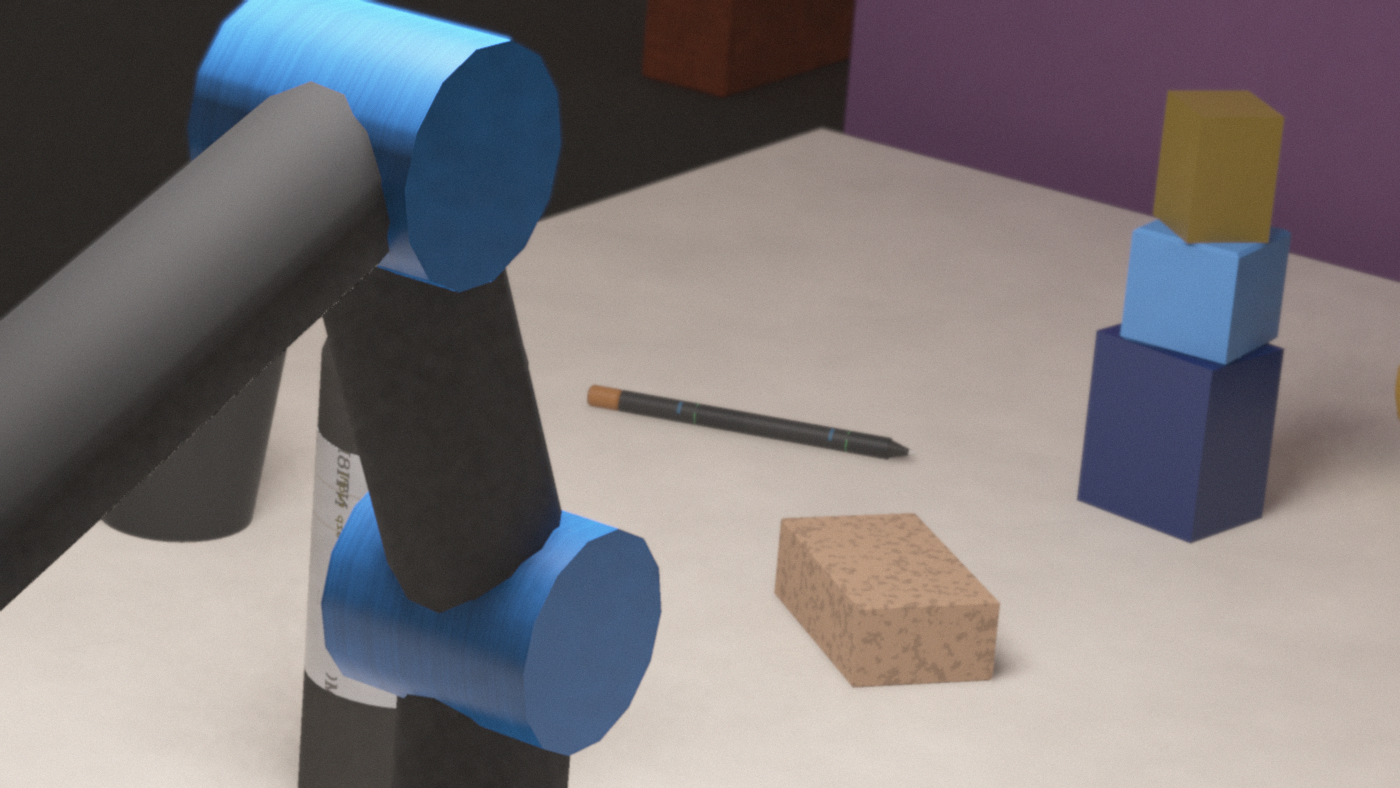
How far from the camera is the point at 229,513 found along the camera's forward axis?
1.495 metres

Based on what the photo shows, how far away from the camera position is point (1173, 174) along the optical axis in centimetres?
155.5

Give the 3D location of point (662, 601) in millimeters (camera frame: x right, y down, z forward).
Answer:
(-13, 70, 1477)

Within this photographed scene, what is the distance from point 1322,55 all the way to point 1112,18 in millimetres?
106

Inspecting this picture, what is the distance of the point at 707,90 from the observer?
462.3 centimetres

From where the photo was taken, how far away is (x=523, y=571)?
3.630ft

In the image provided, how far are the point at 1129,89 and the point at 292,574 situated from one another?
64.1 cm

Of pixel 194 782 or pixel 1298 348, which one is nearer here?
pixel 194 782

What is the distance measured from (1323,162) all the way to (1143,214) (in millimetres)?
96

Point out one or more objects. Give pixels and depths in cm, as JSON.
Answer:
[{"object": "box", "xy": [886, 600], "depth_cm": 141.7}, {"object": "pen", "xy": [746, 423], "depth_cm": 163.4}]

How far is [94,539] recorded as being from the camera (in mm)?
1488

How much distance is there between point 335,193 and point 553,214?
10.462 ft

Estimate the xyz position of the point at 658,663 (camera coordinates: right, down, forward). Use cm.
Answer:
(-1.3, 8.7, 142.6)

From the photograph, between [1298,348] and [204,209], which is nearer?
[204,209]

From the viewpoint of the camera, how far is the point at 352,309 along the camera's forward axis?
3.461ft

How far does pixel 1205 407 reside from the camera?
1.552 m

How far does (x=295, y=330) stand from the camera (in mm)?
989

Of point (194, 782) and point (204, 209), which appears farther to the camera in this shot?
point (194, 782)
